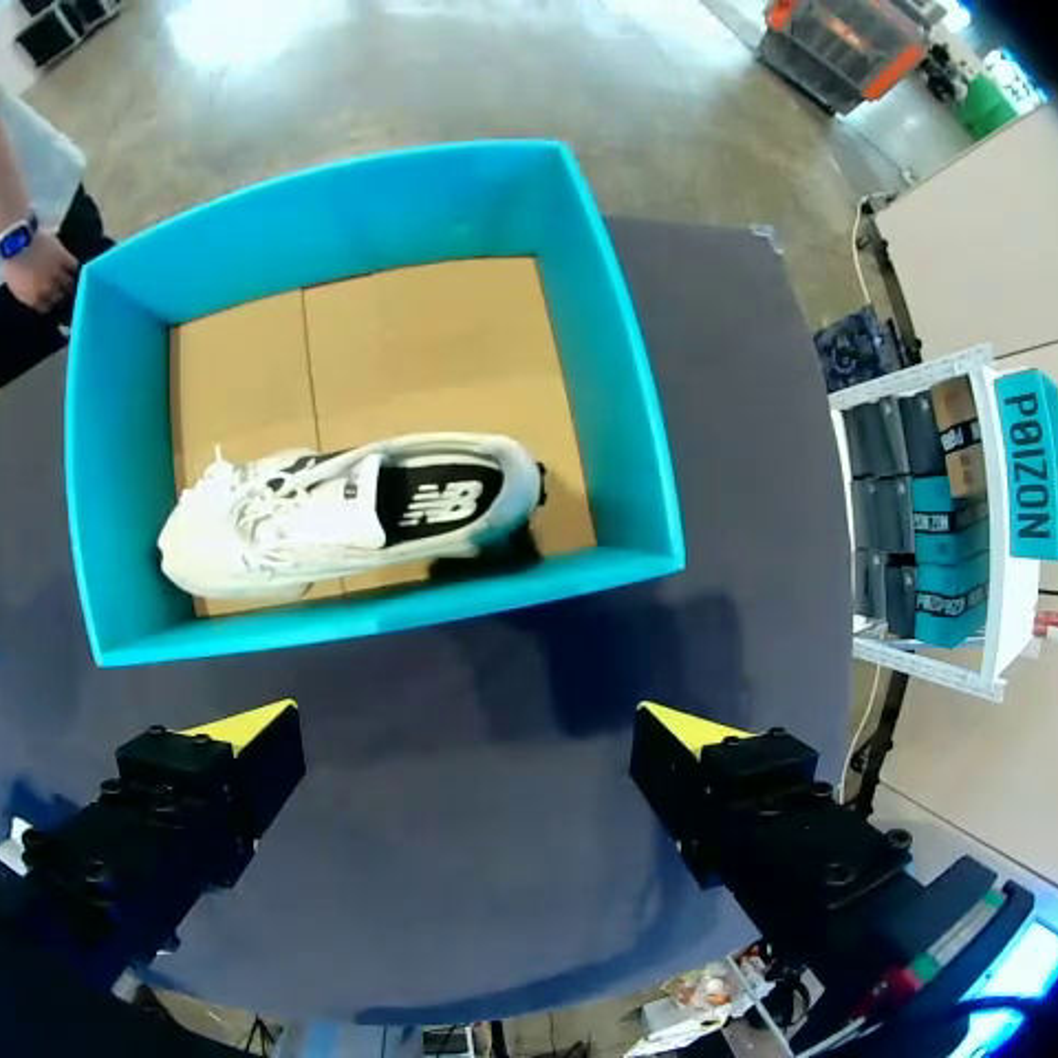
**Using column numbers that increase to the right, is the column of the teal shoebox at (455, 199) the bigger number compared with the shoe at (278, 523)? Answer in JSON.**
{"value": "yes"}

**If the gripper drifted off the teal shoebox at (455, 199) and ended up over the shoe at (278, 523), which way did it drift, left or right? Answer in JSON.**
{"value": "left"}

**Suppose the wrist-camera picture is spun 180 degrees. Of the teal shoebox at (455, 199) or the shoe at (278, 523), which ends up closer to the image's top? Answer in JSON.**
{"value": "the shoe"}

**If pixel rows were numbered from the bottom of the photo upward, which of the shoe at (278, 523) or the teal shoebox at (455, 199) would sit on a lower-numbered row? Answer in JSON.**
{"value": "the shoe"}

